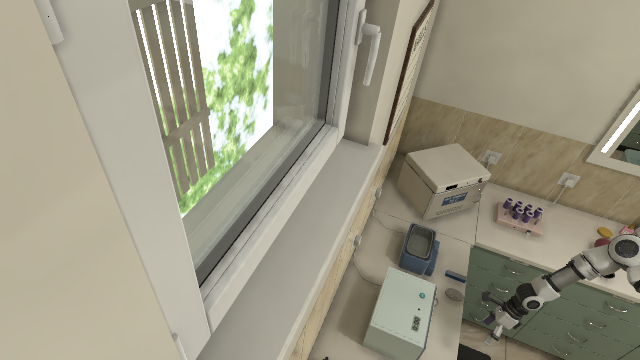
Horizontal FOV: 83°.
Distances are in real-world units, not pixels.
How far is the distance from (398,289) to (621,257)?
0.689 meters

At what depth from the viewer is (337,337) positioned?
1.399 meters

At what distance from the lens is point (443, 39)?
5.920 ft

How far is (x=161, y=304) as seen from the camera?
1.271 feet

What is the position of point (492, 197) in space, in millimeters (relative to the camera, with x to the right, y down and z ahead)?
(992, 101, 2083)

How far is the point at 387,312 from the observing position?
1311 mm

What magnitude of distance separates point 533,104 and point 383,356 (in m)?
1.416

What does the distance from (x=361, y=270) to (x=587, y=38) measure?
141.8cm

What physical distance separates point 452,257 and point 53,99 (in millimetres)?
1803

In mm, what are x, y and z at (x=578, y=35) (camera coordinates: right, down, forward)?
(1130, -632, 1584)

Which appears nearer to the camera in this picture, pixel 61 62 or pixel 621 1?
pixel 61 62

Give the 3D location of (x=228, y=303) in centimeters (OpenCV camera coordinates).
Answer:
(-14.5, 19.6, 57.4)

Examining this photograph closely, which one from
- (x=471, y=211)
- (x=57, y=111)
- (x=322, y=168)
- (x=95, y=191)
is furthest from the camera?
(x=471, y=211)

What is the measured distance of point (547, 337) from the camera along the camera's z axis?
6.807 feet

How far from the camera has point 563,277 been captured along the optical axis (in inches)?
44.64

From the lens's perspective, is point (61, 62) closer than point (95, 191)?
No

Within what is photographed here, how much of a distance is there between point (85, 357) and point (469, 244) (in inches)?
72.35

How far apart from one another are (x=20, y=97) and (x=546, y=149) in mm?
2237

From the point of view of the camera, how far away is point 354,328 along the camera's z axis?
4.698 feet

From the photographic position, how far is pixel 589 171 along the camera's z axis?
191.6 cm

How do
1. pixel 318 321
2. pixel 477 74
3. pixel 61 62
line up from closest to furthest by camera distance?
pixel 61 62
pixel 318 321
pixel 477 74

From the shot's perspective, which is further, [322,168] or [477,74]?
[477,74]

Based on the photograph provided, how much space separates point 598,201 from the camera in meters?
1.996
